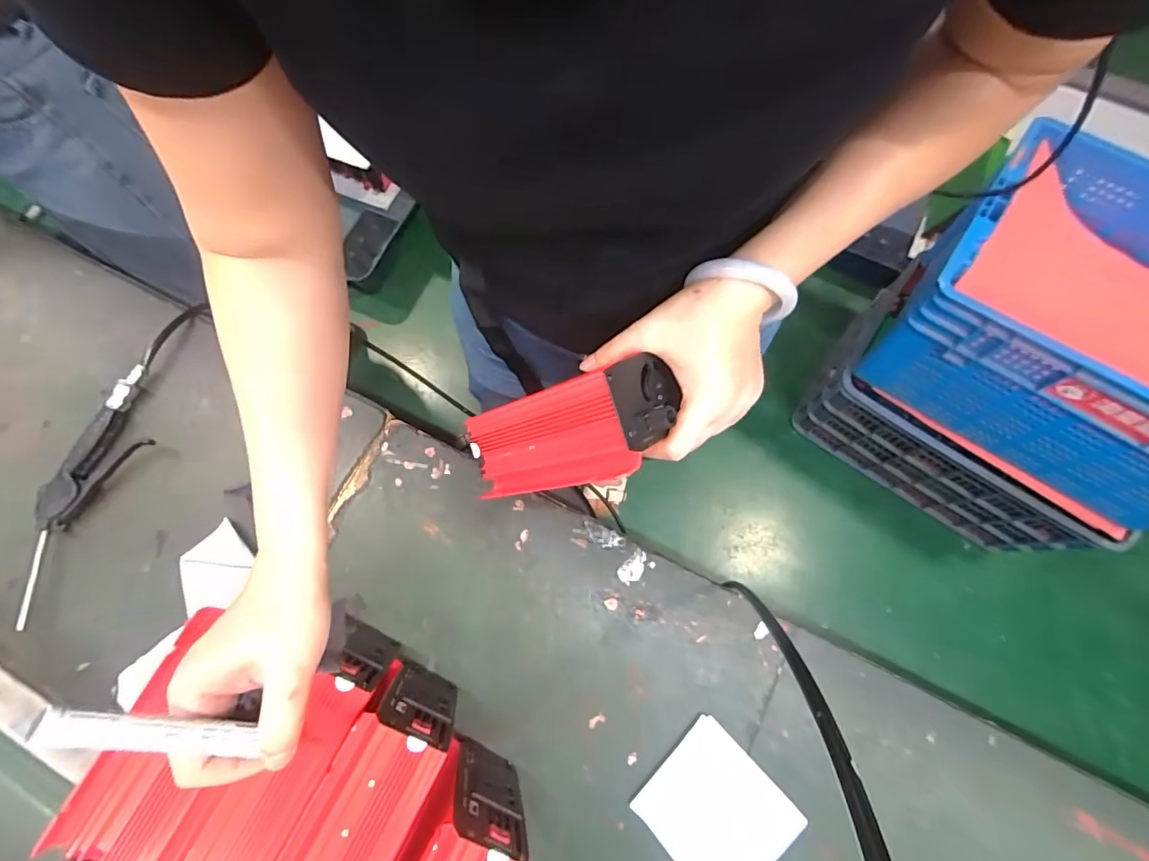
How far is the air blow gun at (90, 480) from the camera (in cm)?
53.5
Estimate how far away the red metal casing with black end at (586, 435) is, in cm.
37.6
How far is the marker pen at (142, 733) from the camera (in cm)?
23.4
